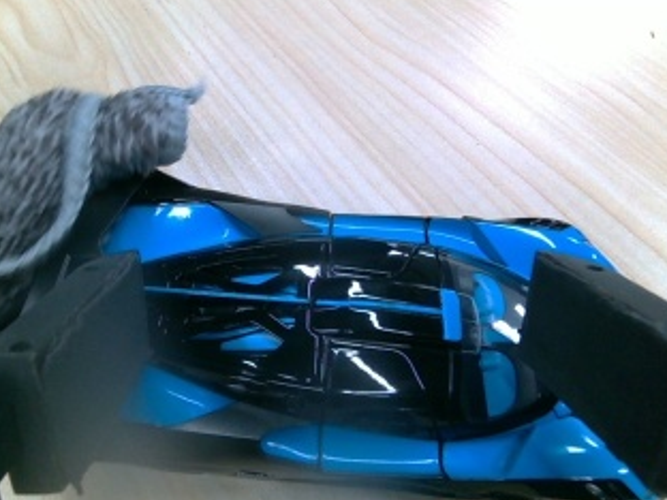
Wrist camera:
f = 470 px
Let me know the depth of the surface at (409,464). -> 0.093 meters
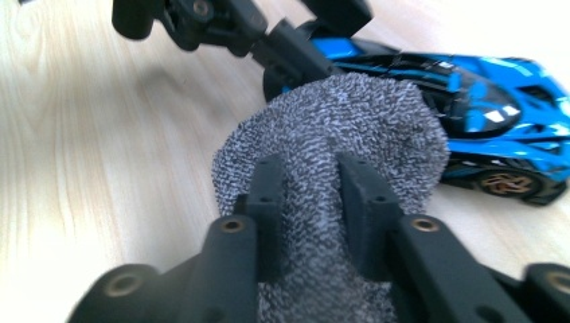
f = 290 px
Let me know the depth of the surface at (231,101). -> 0.191 meters
